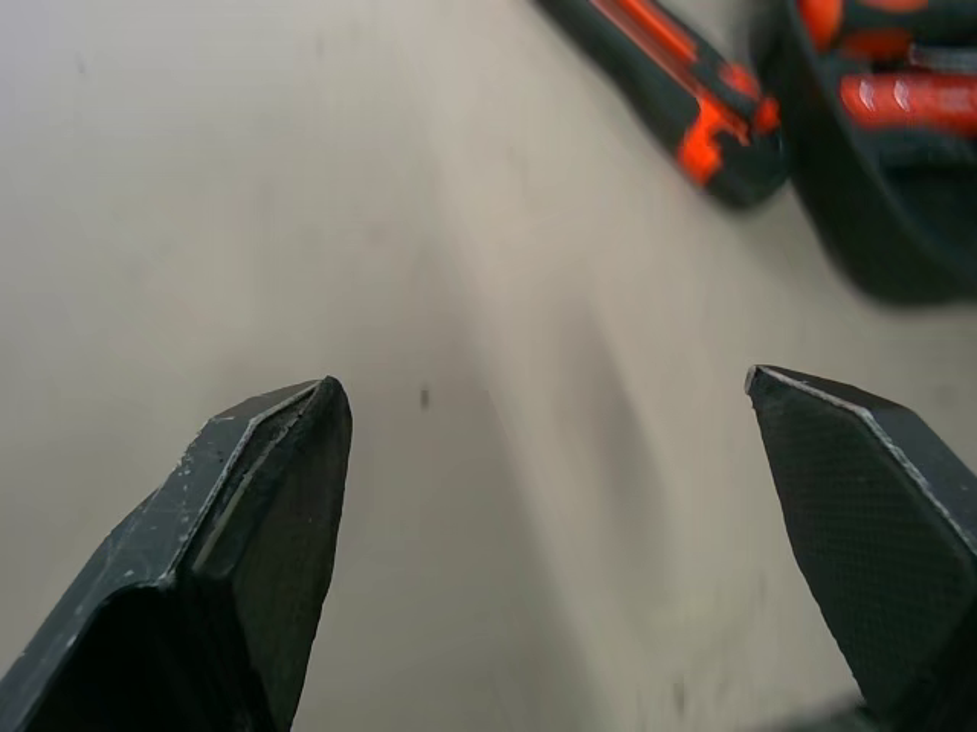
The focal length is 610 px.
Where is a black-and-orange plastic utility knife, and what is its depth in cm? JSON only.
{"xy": [704, 105], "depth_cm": 19.2}
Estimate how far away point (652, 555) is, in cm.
14.7
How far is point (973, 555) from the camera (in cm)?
5.5
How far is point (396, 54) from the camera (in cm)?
18.2
